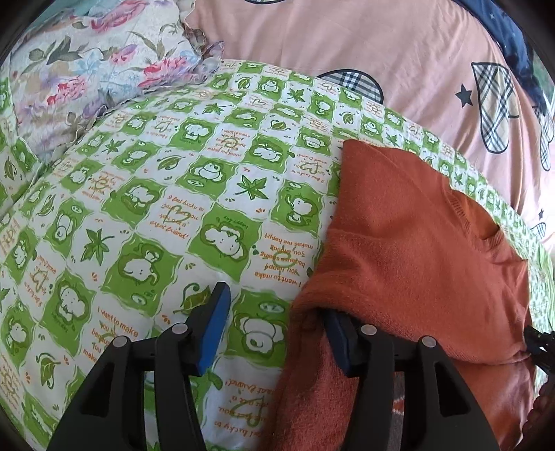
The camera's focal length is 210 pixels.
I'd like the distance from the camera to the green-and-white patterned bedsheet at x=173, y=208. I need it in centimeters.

14.4 centimeters.

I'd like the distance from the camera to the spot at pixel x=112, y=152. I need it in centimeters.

16.6 centimeters.

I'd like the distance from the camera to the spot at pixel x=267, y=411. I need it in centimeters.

8.3 centimeters.

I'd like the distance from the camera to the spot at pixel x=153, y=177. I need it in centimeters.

15.7 centimeters.

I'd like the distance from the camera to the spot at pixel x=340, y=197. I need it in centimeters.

16.8 centimeters.

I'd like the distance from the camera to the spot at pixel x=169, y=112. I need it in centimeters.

20.9 centimeters.

